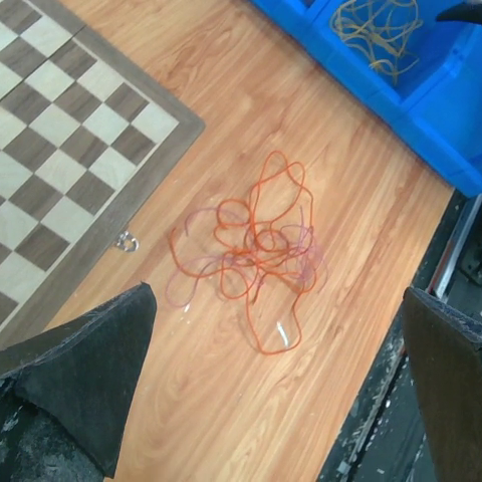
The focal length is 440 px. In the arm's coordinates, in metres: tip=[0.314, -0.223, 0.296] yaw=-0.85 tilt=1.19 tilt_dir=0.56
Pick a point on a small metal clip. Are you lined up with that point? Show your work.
Small metal clip: at (129, 243)
Spot straight below the gripper: (159, 337)
Offset right in the picture ~ -0.035 m
Offset up in the picture ~ 0.086 m
Picture right, in the arm's axes = (cos(yaw), sin(yaw)) = (cos(-0.85), sin(-0.85)) = (0.660, -0.751)
Picture up, in the arm's axes = (-sin(yaw), cos(yaw)) = (0.751, 0.660)
Move = offset right * picture right + offset up * picture up = -0.035 * (0.660, -0.751) + 0.086 * (0.751, 0.660) = (0.041, 0.083) m
New position = tip + move = (0.314, -0.223) + (0.041, 0.083) = (0.355, -0.140) m
Length of the move = sqrt(0.041**2 + 0.083**2) = 0.093 m
Lined up (within 0.02 m)? 0.093 >= 0.02, so no
